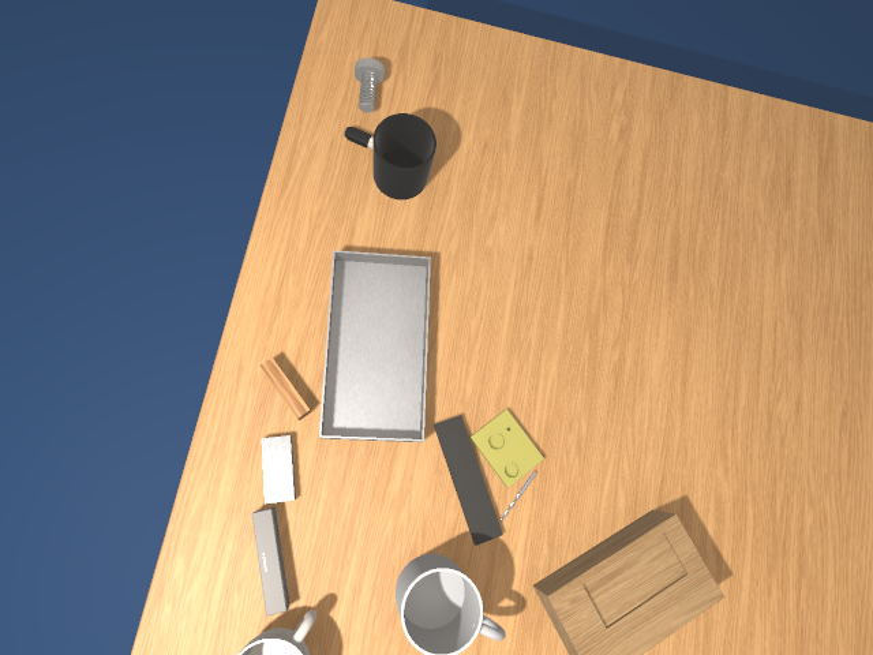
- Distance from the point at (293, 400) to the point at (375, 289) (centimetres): 16.4
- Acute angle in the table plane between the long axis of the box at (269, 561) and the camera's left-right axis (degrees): 78
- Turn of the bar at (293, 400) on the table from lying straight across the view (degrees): 53
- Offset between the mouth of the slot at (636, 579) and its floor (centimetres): 0.4
